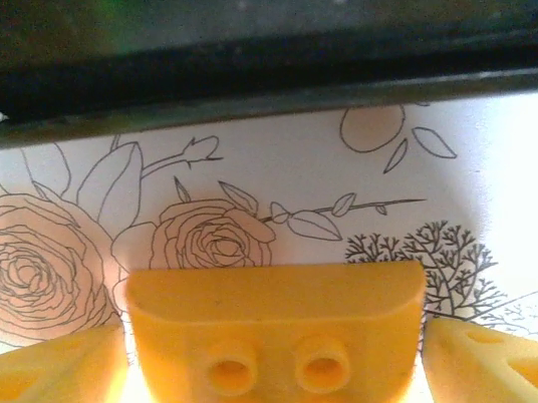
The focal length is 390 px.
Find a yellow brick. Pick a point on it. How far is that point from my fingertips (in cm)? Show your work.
Where the fingertips would meet: pixel (273, 338), depth ≈ 9.4 cm
Yellow brick: pixel (277, 350), depth ≈ 7.4 cm
Forward = object depth − fingertip depth = 7.4 − 9.4 = -2.0 cm
Right of the fingertips ≈ 0.0 cm
Down from the fingertips ≈ -0.5 cm
Distance = √(forward² + right² + down²) = √((-2.0)² + 0.0² + (-0.5)²) = 2.1 cm
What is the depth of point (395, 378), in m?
0.079
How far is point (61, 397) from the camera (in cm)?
6.4
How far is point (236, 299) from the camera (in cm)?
7.7
